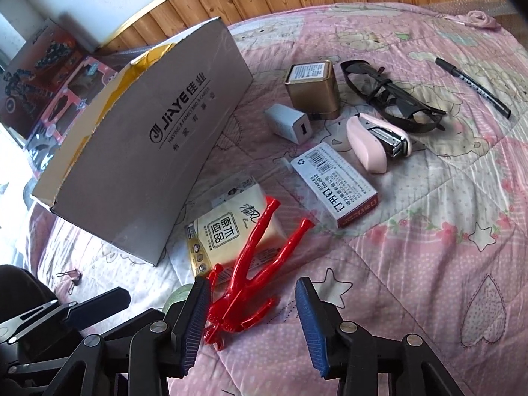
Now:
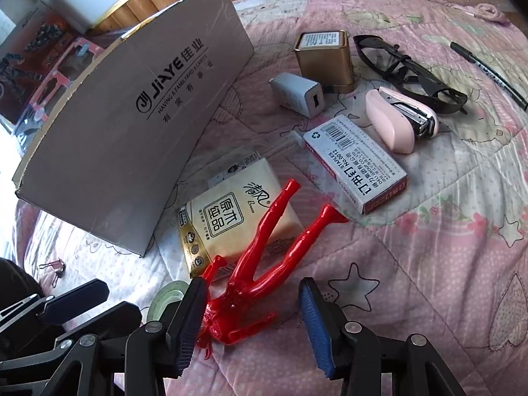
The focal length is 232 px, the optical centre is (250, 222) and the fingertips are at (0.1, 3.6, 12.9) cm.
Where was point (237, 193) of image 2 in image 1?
[235, 212]
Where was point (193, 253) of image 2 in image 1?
[198, 261]
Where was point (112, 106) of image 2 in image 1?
[129, 137]
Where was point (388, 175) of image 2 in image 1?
[359, 194]
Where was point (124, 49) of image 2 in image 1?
[138, 86]
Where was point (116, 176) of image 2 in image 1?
[133, 197]
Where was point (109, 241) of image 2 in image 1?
[127, 251]
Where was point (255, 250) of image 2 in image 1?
[247, 258]
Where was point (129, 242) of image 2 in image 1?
[144, 253]
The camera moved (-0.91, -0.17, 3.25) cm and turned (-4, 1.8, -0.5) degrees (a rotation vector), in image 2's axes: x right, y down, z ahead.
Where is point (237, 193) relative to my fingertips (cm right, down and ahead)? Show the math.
In image 1: (235, 212)
Lens distortion: small
Without the rotation = (235, 212) rotated by (4, -1.8, 0.5) degrees = (228, 195)
Disparity in x = 228 - 237 = -9 px, too small to triangulate
Estimated depth ≈ 14.3 cm
Right of the camera = (x - centre x) * depth / focal length = (237 - 250) * 14.3 / 232 = -0.8 cm
Down from the camera = (y - centre y) * depth / focal length = (193 - 222) * 14.3 / 232 = -1.8 cm
From the fingertips = (right, down, depth) - fingertips = (-0.8, -1.8, 14.3) - (0.1, 3.6, 12.9) = (-0.9, -5.4, 1.4) cm
Would closing now pinch that exact spot? no
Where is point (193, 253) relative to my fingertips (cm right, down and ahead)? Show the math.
In image 1: (198, 261)
Lens distortion: small
Without the rotation = (198, 261) rotated by (4, -1.8, 0.5) degrees = (191, 244)
Disparity in y = 244 - 253 = -9 px, too small to triangulate
Estimated depth ≈ 13.8 cm
Right of the camera = (x - centre x) * depth / focal length = (193 - 250) * 13.8 / 232 = -3.4 cm
Down from the camera = (y - centre y) * depth / focal length = (253 - 222) * 13.8 / 232 = 1.8 cm
From the fingertips = (right, down, depth) - fingertips = (-3.4, 1.8, 13.8) - (0.1, 3.6, 12.9) = (-3.5, -1.8, 0.9) cm
Would closing now pinch that exact spot? maybe
